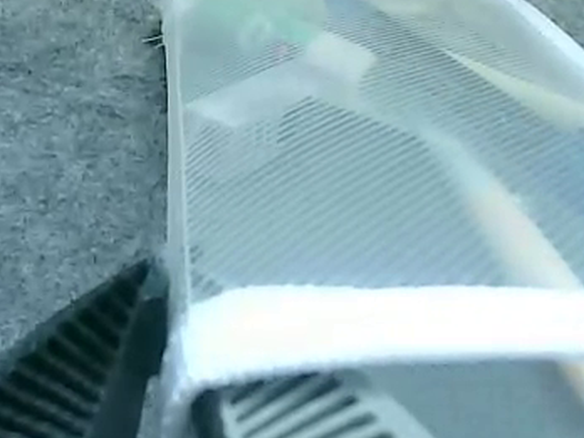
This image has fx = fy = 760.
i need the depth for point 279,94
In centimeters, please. 25.2 centimeters.
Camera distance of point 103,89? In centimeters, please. 26.7 centimeters.
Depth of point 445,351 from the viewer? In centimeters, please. 10.5 centimeters.
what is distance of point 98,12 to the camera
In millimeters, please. 272 millimeters.
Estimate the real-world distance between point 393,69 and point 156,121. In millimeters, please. 83 millimeters.
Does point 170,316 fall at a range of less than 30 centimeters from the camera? Yes.
